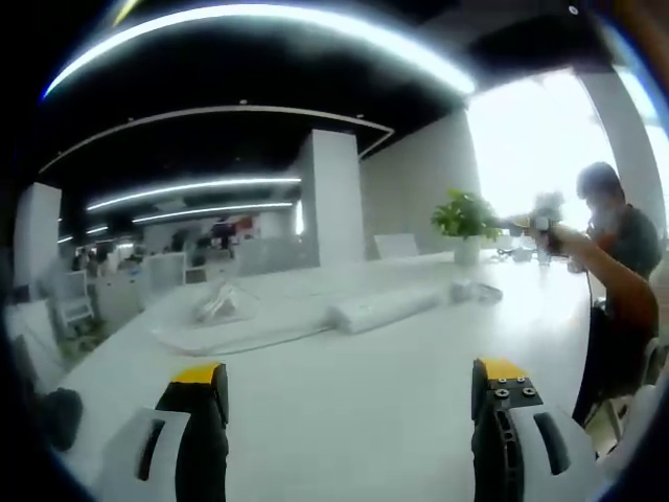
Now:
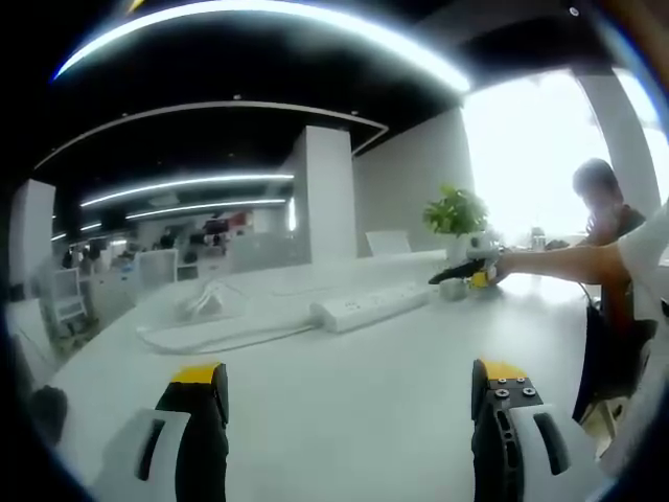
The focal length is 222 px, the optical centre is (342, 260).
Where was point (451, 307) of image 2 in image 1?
[460, 309]
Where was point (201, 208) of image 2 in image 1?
[207, 212]
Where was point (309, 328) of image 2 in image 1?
[324, 330]
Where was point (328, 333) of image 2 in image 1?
[342, 334]
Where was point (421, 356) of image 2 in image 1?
[433, 354]
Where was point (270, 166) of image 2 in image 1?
[276, 170]
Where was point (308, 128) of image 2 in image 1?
[315, 131]
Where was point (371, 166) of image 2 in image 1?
[378, 169]
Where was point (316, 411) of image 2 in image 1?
[335, 407]
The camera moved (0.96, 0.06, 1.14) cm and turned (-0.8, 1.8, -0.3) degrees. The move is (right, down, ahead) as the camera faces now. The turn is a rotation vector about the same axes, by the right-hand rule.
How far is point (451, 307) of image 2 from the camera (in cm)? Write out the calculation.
In image 1: (460, 309)
Lens distortion: too large to triangulate
Estimated depth: about 34.5 cm
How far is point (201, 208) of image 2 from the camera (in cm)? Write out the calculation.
In image 1: (207, 212)
Lens distortion: too large to triangulate
Estimated depth: about 360.1 cm
